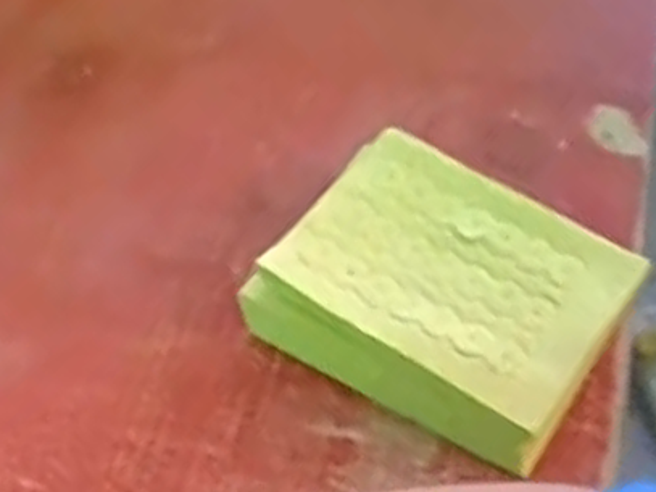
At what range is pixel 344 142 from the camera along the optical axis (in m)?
0.655

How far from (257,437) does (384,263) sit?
0.106 m

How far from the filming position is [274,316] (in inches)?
21.89

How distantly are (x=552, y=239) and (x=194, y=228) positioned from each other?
203 millimetres

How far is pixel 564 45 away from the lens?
66.2cm

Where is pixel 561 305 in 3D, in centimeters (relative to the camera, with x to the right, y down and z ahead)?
(11.5, 2.9, 53.1)

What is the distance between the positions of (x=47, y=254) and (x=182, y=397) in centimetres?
12.5

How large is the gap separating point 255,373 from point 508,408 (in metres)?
0.135

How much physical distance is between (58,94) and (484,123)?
0.869 ft

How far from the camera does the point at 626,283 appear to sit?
528mm

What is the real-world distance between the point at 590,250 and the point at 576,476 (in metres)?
0.113

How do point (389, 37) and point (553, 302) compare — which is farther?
point (389, 37)

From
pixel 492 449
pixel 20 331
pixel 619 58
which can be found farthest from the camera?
pixel 619 58

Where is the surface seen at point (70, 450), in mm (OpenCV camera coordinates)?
(-123, 98, 539)

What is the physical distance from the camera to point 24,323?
590mm

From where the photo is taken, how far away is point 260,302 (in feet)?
1.821

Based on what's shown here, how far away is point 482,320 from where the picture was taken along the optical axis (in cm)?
52.8

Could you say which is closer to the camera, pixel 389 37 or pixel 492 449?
pixel 492 449

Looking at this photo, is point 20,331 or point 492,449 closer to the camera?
point 492,449

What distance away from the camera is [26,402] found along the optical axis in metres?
0.558

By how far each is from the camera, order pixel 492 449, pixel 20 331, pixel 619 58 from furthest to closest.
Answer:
pixel 619 58 > pixel 20 331 > pixel 492 449

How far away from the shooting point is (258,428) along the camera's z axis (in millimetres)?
542

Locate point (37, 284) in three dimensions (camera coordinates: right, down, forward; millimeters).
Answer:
(-156, 21, 605)
